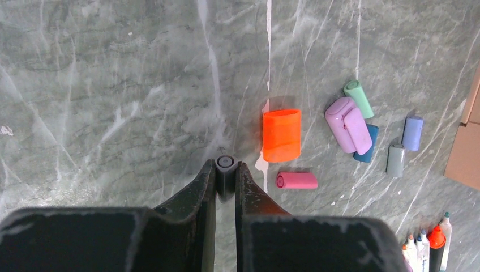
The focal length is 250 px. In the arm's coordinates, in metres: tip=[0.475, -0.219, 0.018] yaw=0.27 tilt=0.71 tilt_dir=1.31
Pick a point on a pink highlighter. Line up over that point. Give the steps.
Pink highlighter: at (344, 116)
Where the gripper would land: (223, 160)
Gap right in the picture ≈ 0.082 m
Gap up in the picture ≈ 0.026 m
Picture right, in the arm's axes = (cos(yaw), sin(yaw)) = (cos(0.27), sin(0.27)) = (0.964, 0.267)
Picture up, in the arm's axes = (-sin(yaw), cos(yaw)) = (-0.267, 0.964)
Move = gap right * picture right + gap up * picture up = 0.082 * (0.964, 0.267) + 0.026 * (-0.267, 0.964) = (0.072, 0.047) m
Goal = tip + move = (0.475, -0.219) + (0.072, 0.047) = (0.547, -0.172) m
Length of the move = sqrt(0.072^2 + 0.047^2) = 0.086 m
Lined up before moving (within 0.02 m)? 0.086 >= 0.02, so no
